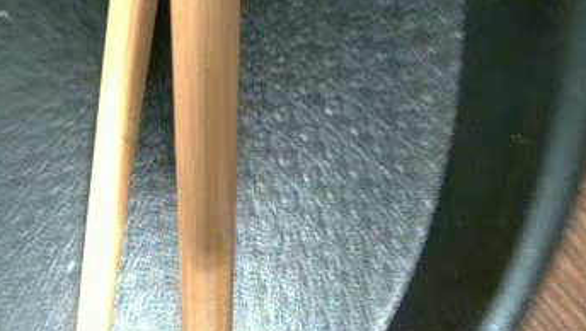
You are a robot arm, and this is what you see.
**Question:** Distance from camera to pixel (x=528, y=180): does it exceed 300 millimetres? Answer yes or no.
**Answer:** No.

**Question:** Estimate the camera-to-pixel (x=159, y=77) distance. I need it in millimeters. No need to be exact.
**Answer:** 95

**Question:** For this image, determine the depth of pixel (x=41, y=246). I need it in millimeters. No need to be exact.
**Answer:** 108

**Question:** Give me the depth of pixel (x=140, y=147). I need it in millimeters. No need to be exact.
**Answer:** 100

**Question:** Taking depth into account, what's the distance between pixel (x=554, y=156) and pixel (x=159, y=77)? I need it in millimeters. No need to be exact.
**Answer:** 72

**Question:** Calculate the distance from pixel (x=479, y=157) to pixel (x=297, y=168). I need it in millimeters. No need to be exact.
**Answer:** 35

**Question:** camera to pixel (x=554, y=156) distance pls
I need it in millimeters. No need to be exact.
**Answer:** 108

